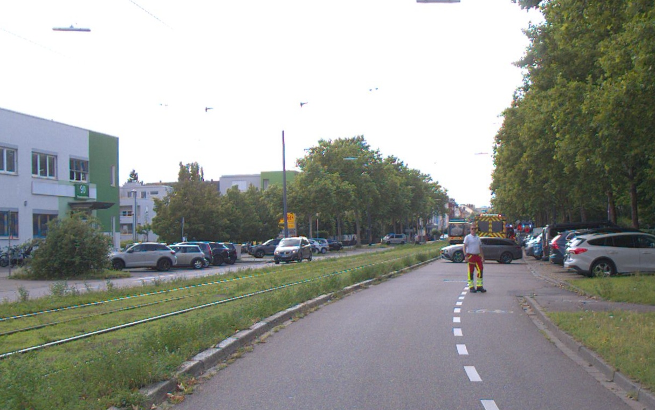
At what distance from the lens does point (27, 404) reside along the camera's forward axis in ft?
23.8

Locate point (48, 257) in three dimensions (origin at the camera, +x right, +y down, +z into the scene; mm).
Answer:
(-12598, 2270, 39451)

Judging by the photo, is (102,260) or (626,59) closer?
(626,59)

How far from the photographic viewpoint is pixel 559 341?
39.6 feet

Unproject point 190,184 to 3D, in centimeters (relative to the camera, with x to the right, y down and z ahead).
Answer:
(-1201, -169, 7624)

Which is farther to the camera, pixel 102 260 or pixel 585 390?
pixel 102 260

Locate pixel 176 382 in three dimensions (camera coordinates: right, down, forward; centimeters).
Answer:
(-149, 167, 855)

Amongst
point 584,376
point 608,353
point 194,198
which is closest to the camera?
point 584,376

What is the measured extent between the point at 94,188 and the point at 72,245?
2724 centimetres

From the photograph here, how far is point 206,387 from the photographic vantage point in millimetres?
8614

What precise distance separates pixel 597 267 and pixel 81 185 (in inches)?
1846

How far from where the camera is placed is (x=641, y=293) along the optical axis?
18097 mm

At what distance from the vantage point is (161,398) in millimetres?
7793

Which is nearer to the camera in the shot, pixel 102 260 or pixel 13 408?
pixel 13 408

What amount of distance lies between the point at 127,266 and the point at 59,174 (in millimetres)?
15513

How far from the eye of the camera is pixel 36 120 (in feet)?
190

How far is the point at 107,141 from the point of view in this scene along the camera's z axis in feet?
224

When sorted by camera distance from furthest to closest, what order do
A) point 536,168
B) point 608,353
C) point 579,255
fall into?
1. point 536,168
2. point 579,255
3. point 608,353

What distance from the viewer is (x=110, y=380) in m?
8.16

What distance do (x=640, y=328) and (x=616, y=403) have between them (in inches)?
174

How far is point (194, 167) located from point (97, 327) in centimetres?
6522

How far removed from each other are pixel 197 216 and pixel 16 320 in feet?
196

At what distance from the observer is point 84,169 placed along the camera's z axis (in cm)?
6500
